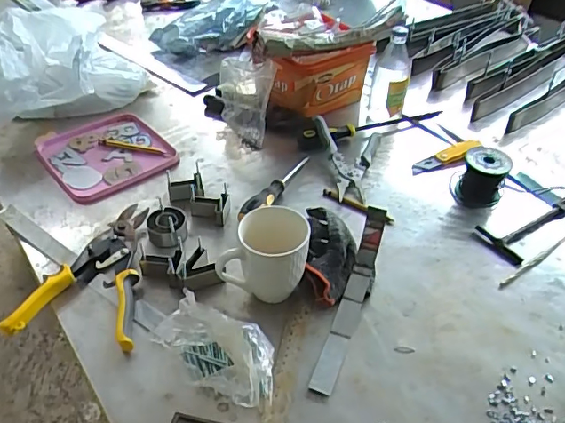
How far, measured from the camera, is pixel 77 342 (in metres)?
0.583

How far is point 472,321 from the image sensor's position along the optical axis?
614 millimetres

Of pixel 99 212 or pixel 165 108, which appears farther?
pixel 165 108

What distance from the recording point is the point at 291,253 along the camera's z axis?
0.550 metres

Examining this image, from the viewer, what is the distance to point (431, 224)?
75.2 centimetres

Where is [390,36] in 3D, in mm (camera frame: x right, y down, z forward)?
(194, -314, 890)

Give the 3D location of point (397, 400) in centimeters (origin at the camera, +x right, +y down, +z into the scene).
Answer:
(12.4, 20.4, 53.4)

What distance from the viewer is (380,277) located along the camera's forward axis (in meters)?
0.658

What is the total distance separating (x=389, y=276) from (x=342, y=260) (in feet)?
0.251

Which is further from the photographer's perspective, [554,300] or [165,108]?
[165,108]

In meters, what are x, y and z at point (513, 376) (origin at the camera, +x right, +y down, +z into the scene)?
(0.259, 0.185, 0.557)

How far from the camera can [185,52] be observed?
1130 mm

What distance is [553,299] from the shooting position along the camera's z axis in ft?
2.108

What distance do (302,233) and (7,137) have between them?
0.636 m

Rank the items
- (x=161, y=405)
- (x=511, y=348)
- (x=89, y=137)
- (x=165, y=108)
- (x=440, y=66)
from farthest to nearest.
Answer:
(x=440, y=66) → (x=165, y=108) → (x=89, y=137) → (x=511, y=348) → (x=161, y=405)

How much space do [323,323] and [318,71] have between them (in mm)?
492

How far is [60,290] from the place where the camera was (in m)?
0.622

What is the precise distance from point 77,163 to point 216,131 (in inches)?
9.84

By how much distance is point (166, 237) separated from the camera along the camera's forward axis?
0.683m

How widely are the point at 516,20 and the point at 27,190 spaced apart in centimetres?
117.6

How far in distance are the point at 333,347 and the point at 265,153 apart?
411 mm

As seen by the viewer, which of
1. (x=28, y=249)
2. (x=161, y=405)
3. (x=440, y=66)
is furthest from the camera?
(x=440, y=66)

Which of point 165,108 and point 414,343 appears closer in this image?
point 414,343
